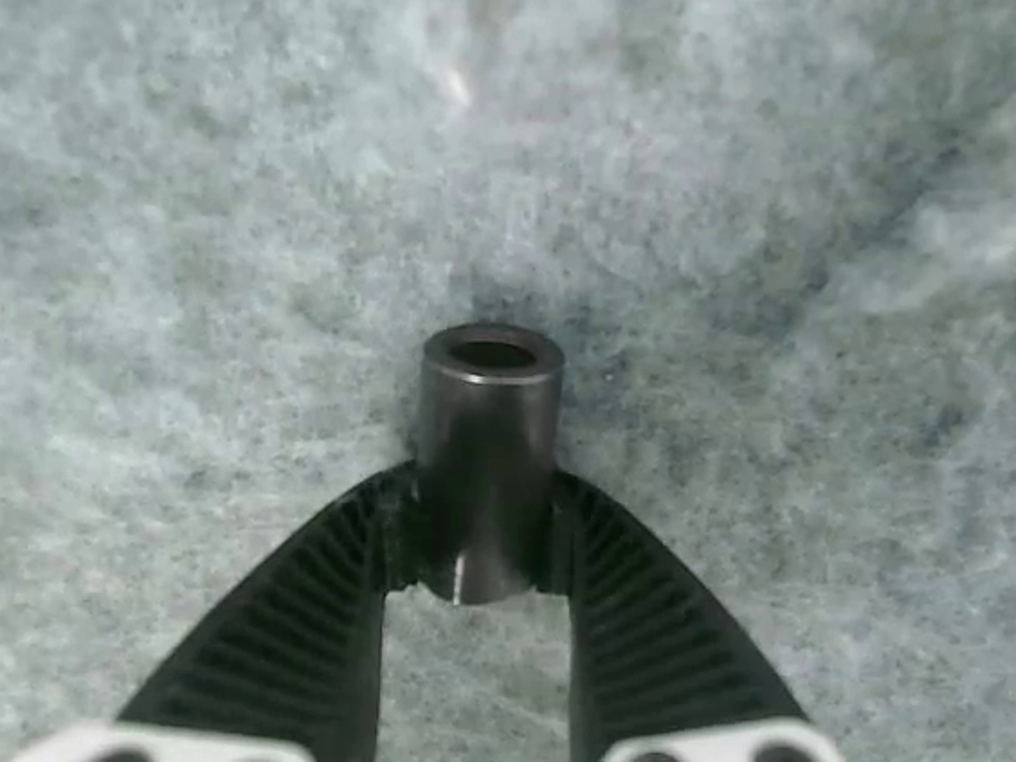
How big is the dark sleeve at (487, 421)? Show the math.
Real span ≈ 3.9 cm
Opposite edges: (471, 603), (496, 323)
Span in the image = √((496 - 471)² + (603 - 323)²) = 281 px
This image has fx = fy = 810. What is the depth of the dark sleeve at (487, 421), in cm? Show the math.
Depth = focal length × real span / span in the image = 810 × 3.9 / 281 = 11.2 cm
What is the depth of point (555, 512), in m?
0.113
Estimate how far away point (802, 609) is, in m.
0.132
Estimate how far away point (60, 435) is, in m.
0.120
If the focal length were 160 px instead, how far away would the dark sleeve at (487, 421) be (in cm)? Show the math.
Depth = focal length × real span / span in the image = 160 × 3.9 / 281 = 2.2 cm
